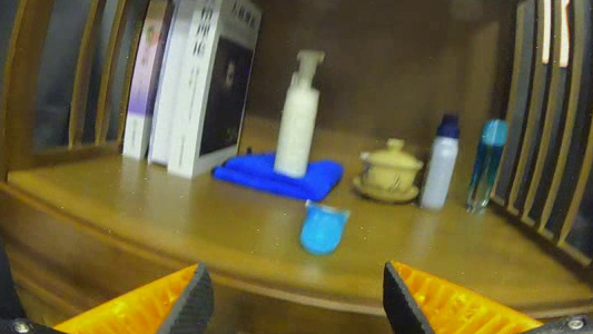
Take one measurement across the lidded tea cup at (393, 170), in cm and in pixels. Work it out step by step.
Real span: about 7.4 cm
Endpoints: (360, 166), (419, 174)
Span in the image = sqrt((419 - 360)^2 + (174 - 166)^2) = 60 px
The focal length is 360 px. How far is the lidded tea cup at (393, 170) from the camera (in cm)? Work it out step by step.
Distance from the camera = focal length * real span / span in the image = 360 * 7.4 / 60 = 44.4 cm
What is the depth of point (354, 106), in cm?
54.3
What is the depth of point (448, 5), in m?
0.504
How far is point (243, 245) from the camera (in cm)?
25.7
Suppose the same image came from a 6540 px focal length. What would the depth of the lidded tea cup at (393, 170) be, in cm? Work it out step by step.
Distance from the camera = focal length * real span / span in the image = 6540 * 7.4 / 60 = 806.6 cm
